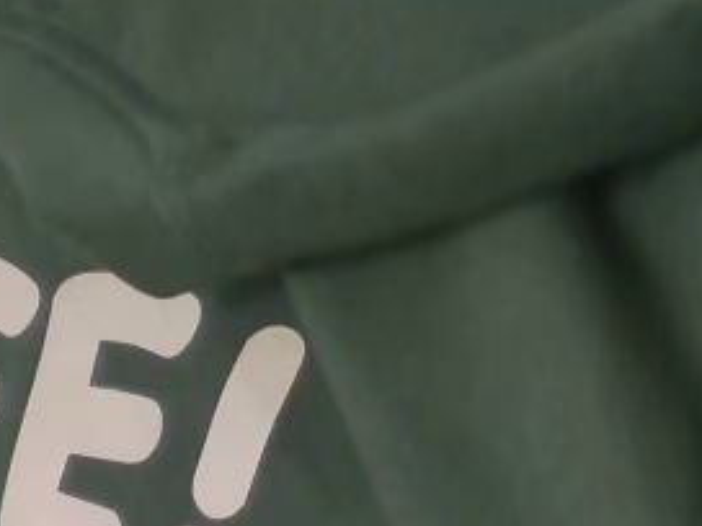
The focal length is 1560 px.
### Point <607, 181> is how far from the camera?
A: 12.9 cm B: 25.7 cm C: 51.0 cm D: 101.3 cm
B

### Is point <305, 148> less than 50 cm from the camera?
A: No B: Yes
B

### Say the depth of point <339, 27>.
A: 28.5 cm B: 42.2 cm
A

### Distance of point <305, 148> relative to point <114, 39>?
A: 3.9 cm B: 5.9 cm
B

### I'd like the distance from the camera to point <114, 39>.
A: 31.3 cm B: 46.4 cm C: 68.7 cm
A

